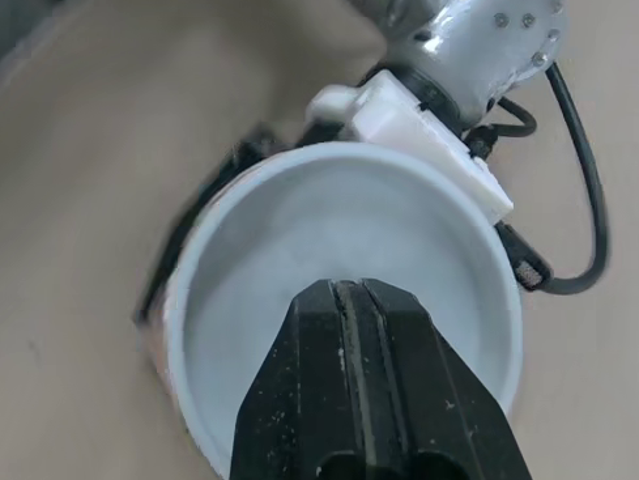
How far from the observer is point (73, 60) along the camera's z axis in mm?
206

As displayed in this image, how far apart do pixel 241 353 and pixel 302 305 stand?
0.03 meters

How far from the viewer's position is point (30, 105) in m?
0.20

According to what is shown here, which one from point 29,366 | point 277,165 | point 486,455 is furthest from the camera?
point 29,366

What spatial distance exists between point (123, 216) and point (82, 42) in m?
0.07

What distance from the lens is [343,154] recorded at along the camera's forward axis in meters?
0.10

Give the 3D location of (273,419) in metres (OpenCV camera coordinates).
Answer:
(-0.006, 0.022, 0.061)

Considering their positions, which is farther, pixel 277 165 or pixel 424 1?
pixel 424 1

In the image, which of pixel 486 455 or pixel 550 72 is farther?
pixel 550 72

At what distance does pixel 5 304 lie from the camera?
0.596 feet

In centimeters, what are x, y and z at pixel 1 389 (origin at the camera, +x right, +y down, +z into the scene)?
(-11.3, 5.3, 17.7)

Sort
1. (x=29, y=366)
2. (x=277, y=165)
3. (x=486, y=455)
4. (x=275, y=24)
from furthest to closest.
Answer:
(x=275, y=24) → (x=29, y=366) → (x=277, y=165) → (x=486, y=455)

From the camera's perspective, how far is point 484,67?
19.1 centimetres

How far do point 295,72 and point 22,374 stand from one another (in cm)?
17.1

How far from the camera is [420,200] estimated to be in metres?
0.11

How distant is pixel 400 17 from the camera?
0.21m

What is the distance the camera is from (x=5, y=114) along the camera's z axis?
19.3cm

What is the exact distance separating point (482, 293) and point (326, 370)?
0.06m

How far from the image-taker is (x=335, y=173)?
10.7 centimetres

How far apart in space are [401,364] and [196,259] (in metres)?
0.05

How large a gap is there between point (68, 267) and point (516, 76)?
0.19 meters

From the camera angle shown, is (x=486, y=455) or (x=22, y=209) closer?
(x=486, y=455)

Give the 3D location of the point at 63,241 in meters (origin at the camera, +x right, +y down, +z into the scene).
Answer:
(-0.098, 0.001, 0.193)
